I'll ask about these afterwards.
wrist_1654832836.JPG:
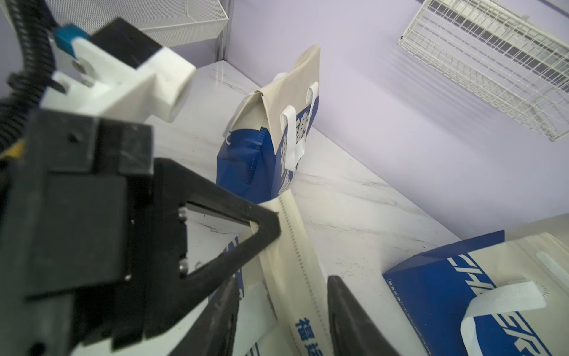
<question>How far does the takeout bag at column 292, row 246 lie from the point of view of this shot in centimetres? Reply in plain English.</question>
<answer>From the viewpoint of this photo, the takeout bag at column 292, row 246 is 12.7cm away.</answer>
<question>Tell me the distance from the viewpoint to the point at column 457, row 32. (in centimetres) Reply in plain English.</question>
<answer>The range from the camera to the point at column 457, row 32 is 39.3cm.</answer>
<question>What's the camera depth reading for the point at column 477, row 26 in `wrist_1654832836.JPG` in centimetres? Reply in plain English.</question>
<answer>The point at column 477, row 26 in `wrist_1654832836.JPG` appears at a camera distance of 37.0cm.</answer>
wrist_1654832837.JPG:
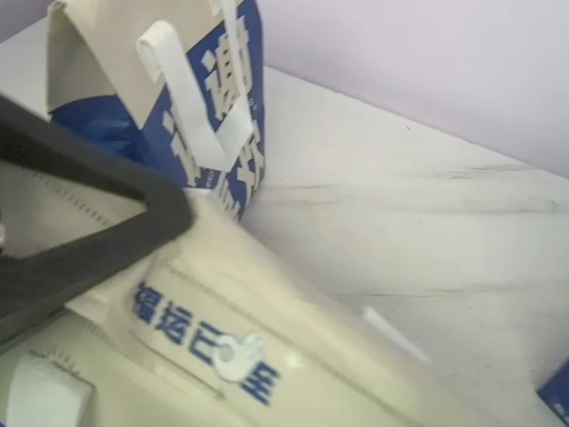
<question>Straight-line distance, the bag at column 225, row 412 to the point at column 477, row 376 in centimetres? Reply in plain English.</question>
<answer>A straight line from the bag at column 225, row 412 to the point at column 477, row 376 would be 35.0cm long.</answer>
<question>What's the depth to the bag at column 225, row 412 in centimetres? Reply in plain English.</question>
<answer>Judging by eye, the bag at column 225, row 412 is 14.1cm from the camera.</answer>
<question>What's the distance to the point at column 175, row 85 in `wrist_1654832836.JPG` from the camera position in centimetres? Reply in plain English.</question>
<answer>The point at column 175, row 85 in `wrist_1654832836.JPG` lies at roughly 11.5cm from the camera.</answer>
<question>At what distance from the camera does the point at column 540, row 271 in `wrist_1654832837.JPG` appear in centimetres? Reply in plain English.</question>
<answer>The depth of the point at column 540, row 271 in `wrist_1654832837.JPG` is 52.0cm.</answer>
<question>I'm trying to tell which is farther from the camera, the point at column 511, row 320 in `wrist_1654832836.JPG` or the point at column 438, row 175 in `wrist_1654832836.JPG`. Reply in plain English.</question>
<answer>Between the point at column 511, row 320 in `wrist_1654832836.JPG` and the point at column 438, row 175 in `wrist_1654832836.JPG`, the one lying at greater depth is the point at column 438, row 175 in `wrist_1654832836.JPG`.</answer>
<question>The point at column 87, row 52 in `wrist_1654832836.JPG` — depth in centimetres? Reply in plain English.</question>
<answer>The distance from the camera to the point at column 87, row 52 in `wrist_1654832836.JPG` is 9.6cm.</answer>
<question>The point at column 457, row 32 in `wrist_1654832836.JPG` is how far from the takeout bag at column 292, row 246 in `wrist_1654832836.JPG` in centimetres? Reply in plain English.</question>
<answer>Measured point to point, the takeout bag at column 292, row 246 in `wrist_1654832836.JPG` and the point at column 457, row 32 in `wrist_1654832836.JPG` are 52.8cm apart.</answer>
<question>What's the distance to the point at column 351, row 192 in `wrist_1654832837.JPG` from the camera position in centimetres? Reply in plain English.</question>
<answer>The point at column 351, row 192 in `wrist_1654832837.JPG` is at a depth of 55.2cm.</answer>
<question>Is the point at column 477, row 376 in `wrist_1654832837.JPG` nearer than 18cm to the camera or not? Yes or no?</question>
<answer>no</answer>
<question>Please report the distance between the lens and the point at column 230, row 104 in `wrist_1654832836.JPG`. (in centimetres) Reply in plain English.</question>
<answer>The point at column 230, row 104 in `wrist_1654832836.JPG` sits 57.6cm from the camera.</answer>
